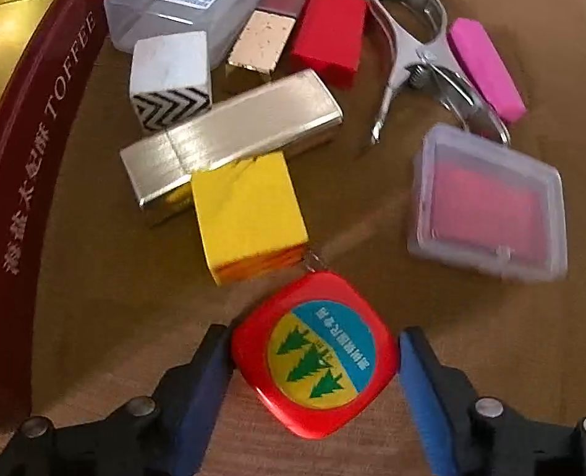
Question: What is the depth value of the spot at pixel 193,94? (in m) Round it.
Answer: ~0.14 metres

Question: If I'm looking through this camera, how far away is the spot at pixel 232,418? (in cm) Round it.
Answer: ~13 centimetres

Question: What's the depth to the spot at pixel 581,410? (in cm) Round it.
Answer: ~14 centimetres

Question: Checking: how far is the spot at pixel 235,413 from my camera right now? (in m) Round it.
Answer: ~0.13 metres

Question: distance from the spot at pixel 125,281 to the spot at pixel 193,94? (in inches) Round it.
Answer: ~3 inches

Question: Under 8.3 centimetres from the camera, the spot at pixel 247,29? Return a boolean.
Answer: False

